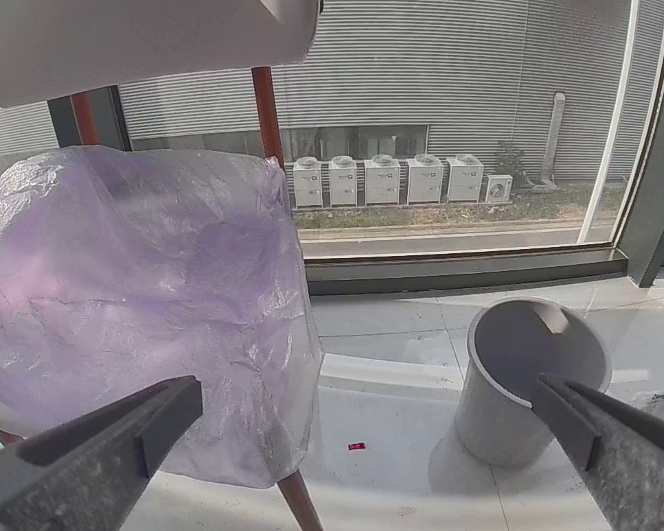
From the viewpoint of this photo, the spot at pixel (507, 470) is 555 millimeters away.
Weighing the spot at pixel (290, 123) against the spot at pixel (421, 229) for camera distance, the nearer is the spot at pixel (290, 123).
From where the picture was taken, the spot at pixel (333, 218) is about 907 millimeters away.
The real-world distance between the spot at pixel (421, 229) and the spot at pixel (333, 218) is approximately 234 millimeters.
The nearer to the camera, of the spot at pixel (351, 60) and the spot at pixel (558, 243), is the spot at pixel (351, 60).
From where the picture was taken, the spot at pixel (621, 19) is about 559 millimeters away.
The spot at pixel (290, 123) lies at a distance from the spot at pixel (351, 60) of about 197 millimeters.
